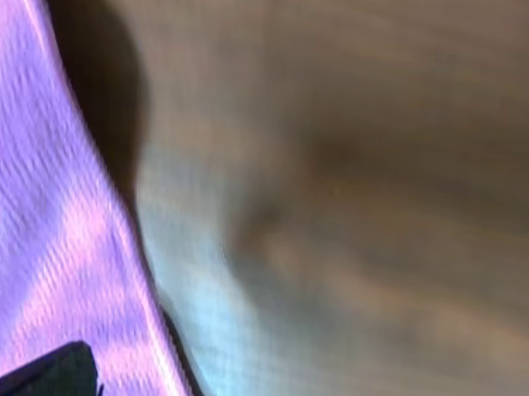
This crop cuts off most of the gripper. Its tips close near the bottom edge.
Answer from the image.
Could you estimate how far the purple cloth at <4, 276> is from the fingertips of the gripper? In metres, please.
0.107
